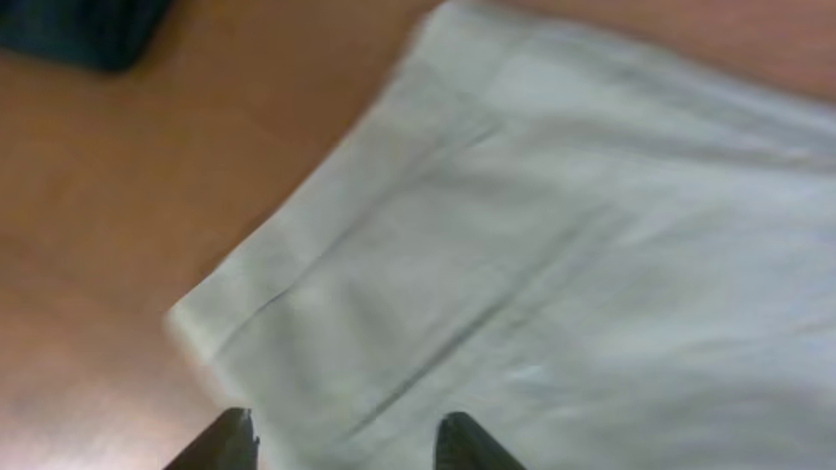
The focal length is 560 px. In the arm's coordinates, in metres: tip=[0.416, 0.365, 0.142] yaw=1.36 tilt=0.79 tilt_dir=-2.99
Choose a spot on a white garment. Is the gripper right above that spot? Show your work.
White garment: at (575, 258)
Spot straight below the gripper: (468, 418)
Gap right in the picture ~ 0.048 m
Gap up in the picture ~ 0.064 m
Picture right, in the arm's axes = (cos(yaw), sin(yaw)) = (cos(1.36), sin(1.36)) = (0.209, 0.978)
Picture up, in the arm's axes = (-sin(yaw), cos(yaw)) = (-0.978, 0.209)
Move = gap right * picture right + gap up * picture up = 0.048 * (0.209, 0.978) + 0.064 * (-0.978, 0.209) = (-0.053, 0.060) m
Target = tip + move = (0.416, 0.365) + (-0.053, 0.060) = (0.363, 0.425) m
Length of the move = sqrt((-0.053)**2 + 0.060**2) = 0.080 m
Lined up (within 0.02 m)? 0.080 >= 0.02, so no
